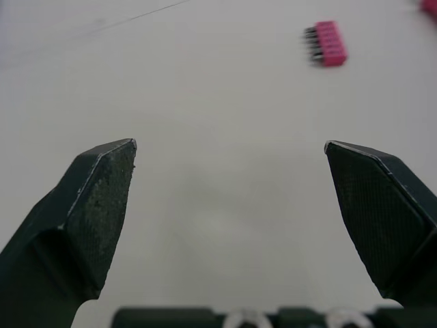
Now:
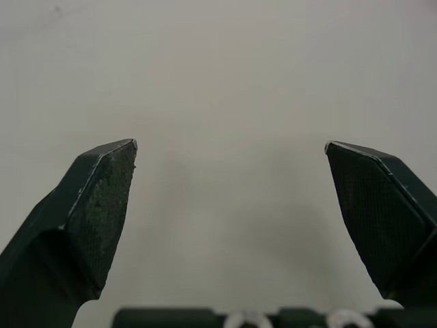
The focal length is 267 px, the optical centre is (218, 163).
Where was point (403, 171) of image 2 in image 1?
on the gripper
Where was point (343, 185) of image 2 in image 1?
on the gripper
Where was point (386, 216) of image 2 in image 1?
on the gripper
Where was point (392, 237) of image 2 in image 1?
on the gripper
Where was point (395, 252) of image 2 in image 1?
on the gripper
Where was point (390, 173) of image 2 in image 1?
on the gripper
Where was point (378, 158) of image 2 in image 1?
on the gripper
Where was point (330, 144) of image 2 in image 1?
on the gripper
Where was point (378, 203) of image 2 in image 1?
on the gripper
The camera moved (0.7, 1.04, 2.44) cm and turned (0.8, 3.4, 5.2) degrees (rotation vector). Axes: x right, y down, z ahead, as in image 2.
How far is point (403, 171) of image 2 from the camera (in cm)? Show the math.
In image 1: it moves with the camera, so can't triangulate
Depth ≈ 6.5 cm
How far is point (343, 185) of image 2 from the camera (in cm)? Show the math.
In image 1: it moves with the camera, so can't triangulate
Depth ≈ 8.6 cm
